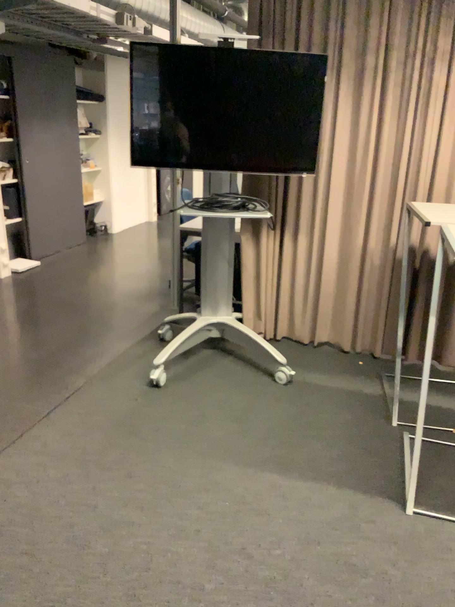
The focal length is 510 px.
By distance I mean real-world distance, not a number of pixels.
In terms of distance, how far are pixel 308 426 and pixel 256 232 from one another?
138 cm

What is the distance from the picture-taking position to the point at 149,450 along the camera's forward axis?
243 cm

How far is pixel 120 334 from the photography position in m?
3.72

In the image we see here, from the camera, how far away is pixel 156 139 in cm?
292

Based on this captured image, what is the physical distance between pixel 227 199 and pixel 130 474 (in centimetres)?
161

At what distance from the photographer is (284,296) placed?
3.57 m

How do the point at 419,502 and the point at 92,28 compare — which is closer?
the point at 419,502

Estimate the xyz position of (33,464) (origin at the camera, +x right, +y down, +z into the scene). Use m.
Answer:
(-0.87, 0.76, 2.30)

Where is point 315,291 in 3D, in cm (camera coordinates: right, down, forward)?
(61, -4, 351)

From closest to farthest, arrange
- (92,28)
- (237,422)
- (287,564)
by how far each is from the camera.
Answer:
(287,564) < (237,422) < (92,28)

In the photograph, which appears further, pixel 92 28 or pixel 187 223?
pixel 92 28

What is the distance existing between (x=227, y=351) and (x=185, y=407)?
2.42 feet

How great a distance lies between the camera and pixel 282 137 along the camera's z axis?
2.94m

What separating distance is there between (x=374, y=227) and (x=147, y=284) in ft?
7.78

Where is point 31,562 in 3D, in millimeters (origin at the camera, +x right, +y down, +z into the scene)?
(-695, 940, 1802)

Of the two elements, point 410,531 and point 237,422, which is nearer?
point 410,531

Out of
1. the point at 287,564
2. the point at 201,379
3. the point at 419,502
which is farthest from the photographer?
the point at 201,379

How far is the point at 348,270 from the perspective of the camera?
11.1ft

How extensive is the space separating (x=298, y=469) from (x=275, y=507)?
28 cm

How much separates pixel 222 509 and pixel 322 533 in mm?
403

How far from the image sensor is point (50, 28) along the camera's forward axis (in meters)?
4.01

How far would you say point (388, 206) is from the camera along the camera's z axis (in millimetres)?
3215

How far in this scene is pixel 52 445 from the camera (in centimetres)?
244
